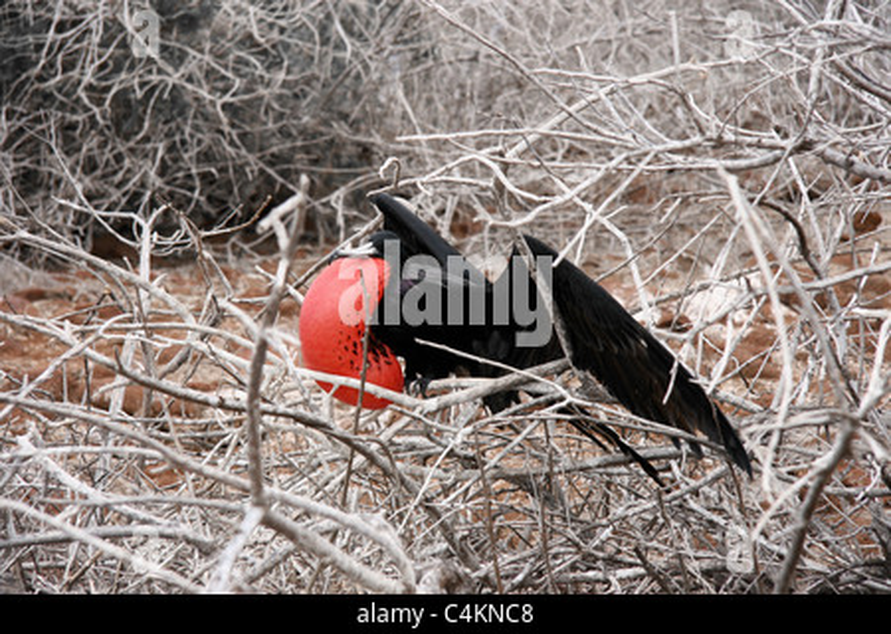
How far is the frigatebird at x=495, y=329 from where the picture was taken?
=> 2.58m.
